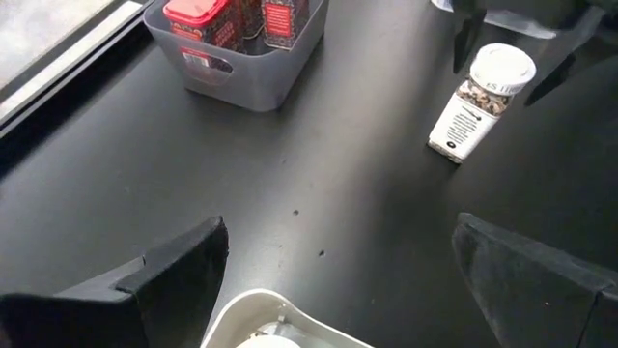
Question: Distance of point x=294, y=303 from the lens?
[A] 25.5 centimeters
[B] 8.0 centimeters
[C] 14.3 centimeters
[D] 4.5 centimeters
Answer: [A] 25.5 centimeters

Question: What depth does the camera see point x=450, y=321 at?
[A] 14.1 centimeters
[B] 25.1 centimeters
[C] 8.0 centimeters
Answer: [B] 25.1 centimeters

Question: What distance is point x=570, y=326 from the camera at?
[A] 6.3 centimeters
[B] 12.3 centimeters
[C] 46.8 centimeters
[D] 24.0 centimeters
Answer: [A] 6.3 centimeters

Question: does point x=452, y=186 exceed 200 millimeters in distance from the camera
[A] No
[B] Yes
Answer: [B] Yes

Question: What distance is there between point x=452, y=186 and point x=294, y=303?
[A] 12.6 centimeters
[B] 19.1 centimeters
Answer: [B] 19.1 centimeters

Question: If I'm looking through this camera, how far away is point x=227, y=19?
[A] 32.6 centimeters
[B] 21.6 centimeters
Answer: [A] 32.6 centimeters

